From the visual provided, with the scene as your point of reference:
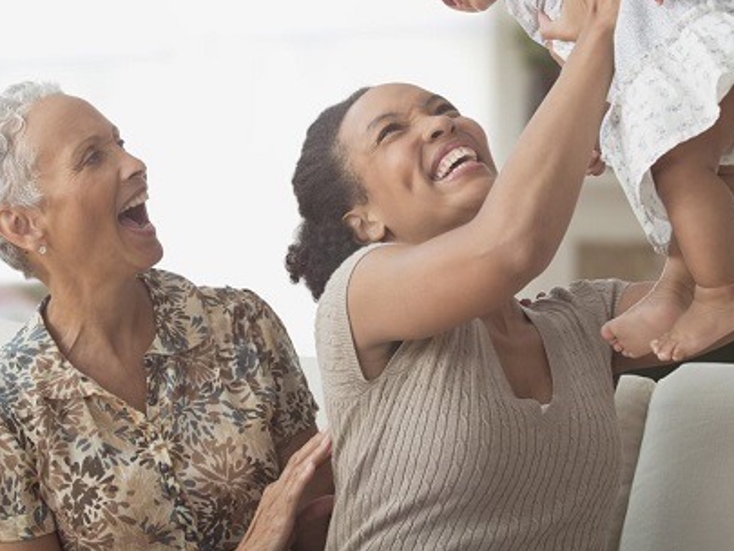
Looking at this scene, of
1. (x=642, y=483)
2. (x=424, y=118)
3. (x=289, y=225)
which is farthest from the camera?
(x=289, y=225)

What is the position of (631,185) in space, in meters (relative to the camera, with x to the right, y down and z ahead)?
(0.26, -0.09, 1.40)

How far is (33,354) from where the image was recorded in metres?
1.74

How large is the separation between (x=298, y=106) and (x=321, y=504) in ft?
14.6

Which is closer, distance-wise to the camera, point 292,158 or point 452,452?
point 452,452

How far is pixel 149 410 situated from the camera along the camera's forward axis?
173cm

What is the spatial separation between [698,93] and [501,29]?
4.58 meters

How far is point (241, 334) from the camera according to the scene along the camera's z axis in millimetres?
1836

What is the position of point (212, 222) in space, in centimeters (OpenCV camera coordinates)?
(-65, -23, 608)

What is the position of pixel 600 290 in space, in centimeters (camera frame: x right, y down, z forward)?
(30, 2, 183)

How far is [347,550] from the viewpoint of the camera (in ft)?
5.16

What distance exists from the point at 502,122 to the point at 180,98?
1.44 m

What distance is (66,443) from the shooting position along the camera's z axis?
5.54 ft

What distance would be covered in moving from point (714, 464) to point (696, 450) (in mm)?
30

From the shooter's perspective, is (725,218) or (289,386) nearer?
(725,218)

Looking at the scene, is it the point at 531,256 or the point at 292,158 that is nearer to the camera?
the point at 531,256

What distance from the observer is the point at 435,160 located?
1640 millimetres

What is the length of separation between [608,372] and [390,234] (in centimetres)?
31

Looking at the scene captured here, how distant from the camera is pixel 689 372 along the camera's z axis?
2008 mm

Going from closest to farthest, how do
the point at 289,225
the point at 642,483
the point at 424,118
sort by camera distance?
1. the point at 424,118
2. the point at 642,483
3. the point at 289,225

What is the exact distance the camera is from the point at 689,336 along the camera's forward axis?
4.70 feet

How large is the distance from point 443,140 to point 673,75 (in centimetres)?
36

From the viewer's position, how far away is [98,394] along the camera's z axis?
1703 mm
